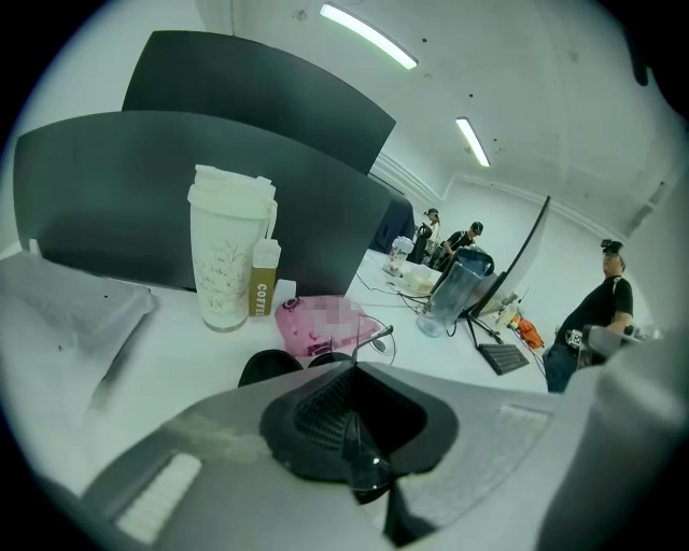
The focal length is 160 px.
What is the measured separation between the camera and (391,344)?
311mm

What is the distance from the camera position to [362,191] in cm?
22.6

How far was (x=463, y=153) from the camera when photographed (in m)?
2.340

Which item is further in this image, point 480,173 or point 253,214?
point 480,173

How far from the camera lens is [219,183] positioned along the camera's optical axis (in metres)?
0.095

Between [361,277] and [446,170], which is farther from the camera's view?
[446,170]

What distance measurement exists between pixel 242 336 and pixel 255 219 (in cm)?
16.4

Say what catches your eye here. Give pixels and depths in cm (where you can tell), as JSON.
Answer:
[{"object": "glasses", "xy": [363, 458]}, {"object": "case", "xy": [269, 367], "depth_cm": 15.9}]

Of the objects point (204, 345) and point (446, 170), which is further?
point (446, 170)

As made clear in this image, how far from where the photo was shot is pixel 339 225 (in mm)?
244

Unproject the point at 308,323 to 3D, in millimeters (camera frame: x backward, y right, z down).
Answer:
(-223, -56, 66)

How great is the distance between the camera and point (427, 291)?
2.118 feet

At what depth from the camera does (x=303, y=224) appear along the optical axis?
0.723 ft

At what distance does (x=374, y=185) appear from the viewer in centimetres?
22.8

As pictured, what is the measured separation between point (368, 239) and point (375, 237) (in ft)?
2.612

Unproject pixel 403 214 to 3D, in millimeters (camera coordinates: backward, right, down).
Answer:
(-1077, 393, -443)

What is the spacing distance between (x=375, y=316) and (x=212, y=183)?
0.373 meters

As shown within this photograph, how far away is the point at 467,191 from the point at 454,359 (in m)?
3.810
